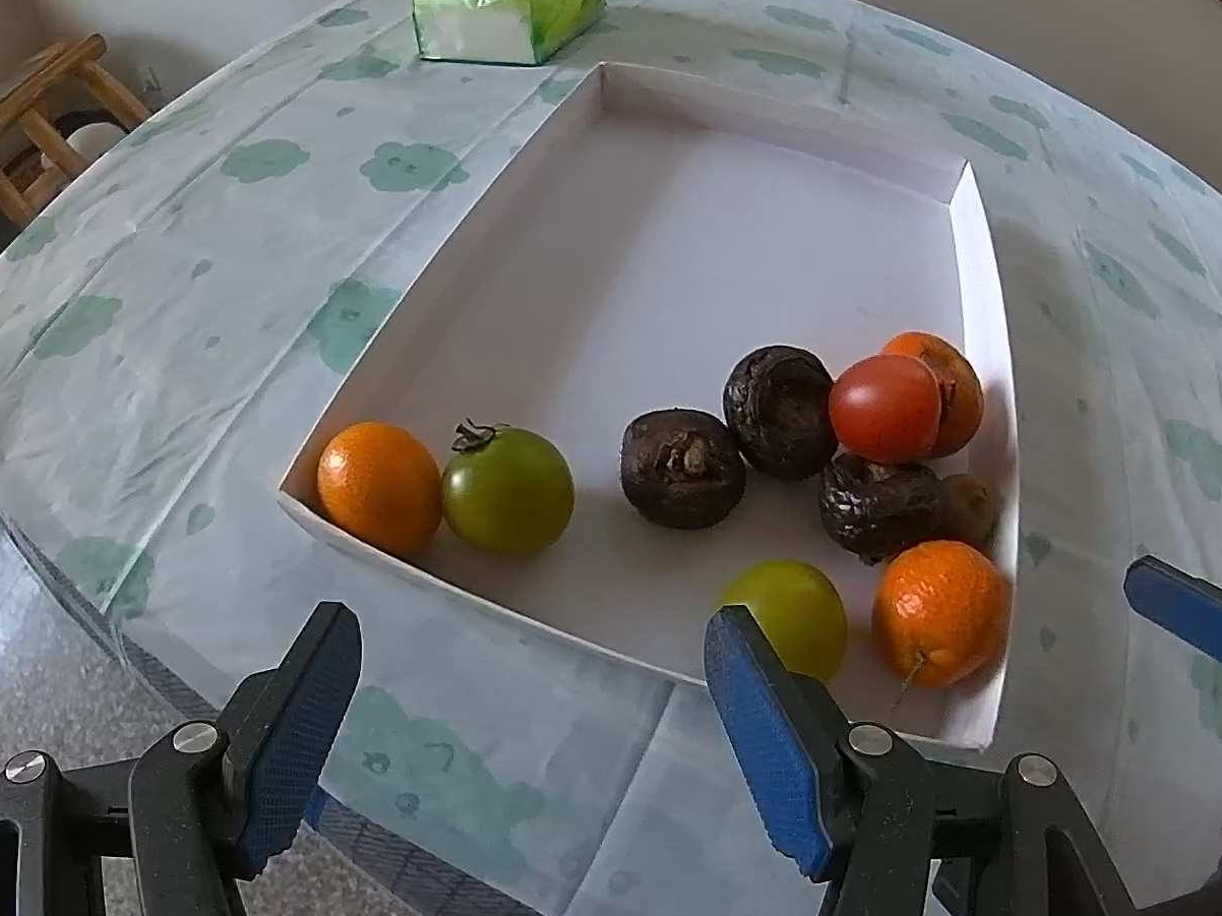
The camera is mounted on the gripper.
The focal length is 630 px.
(1) If a tool sweeps the orange fruit at (376,473) rightward in the camera image, does the orange fruit at (376,473) get closer to the dark brown fruit at (681,464)?
Solution: yes
(2) If someone named the wrong side of the orange fruit at (376,473) for the dark brown fruit at (681,464) from the camera's view, which side would a correction say: right or left?
Solution: right
